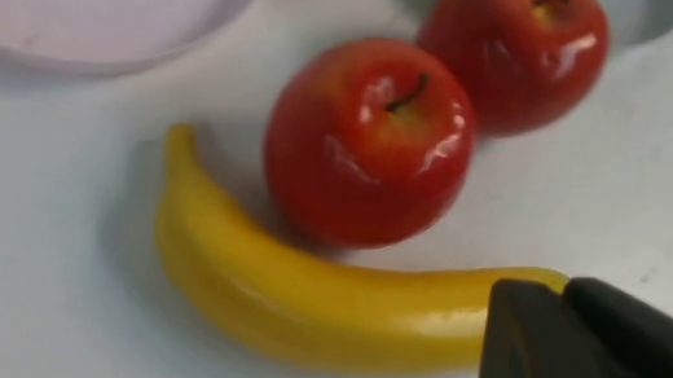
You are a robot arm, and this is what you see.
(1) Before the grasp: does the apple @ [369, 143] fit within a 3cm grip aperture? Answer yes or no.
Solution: No.
